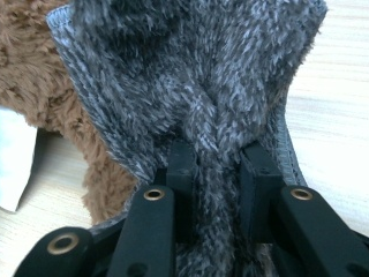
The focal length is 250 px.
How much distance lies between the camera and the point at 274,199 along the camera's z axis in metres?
0.073

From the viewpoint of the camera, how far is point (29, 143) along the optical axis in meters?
0.186

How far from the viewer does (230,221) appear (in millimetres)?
86

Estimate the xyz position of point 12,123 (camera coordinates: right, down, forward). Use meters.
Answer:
(-0.125, -0.010, 0.185)

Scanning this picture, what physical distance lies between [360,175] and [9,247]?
23.7 cm

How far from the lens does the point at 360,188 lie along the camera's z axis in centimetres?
15.7

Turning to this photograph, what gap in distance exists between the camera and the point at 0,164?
0.189 meters

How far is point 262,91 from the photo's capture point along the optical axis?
8.9cm

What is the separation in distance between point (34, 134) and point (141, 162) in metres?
0.133

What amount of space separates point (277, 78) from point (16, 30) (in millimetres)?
160

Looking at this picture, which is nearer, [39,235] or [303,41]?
[303,41]

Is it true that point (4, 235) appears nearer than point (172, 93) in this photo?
No

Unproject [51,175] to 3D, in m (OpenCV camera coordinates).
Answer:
(-0.101, 0.028, 0.193)

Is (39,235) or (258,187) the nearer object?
(258,187)

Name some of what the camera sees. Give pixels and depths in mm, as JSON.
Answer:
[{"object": "grey cloth", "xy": [196, 74], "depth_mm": 98}]

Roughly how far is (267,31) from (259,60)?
1.0cm

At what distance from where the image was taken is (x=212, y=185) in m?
0.087

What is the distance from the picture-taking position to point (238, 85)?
8.8 centimetres
